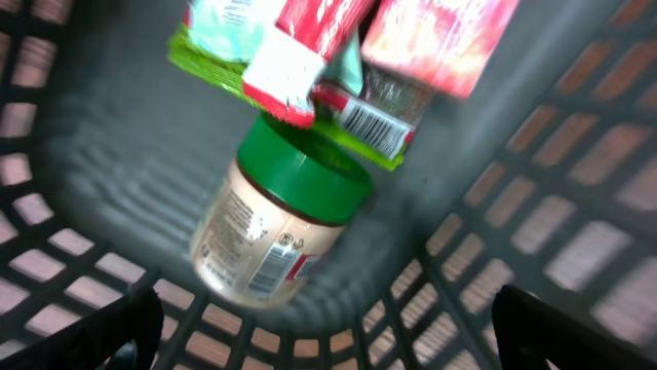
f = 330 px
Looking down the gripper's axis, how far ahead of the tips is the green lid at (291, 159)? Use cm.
6.0 centimeters

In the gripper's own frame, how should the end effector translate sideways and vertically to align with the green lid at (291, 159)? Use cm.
left by 1.5 centimeters; up by 2.0 centimeters

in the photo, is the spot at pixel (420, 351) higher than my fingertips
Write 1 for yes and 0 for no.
0

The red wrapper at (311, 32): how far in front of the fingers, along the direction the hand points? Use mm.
64 millimeters

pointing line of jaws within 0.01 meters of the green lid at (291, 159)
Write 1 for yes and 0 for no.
0

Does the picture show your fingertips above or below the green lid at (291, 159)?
below

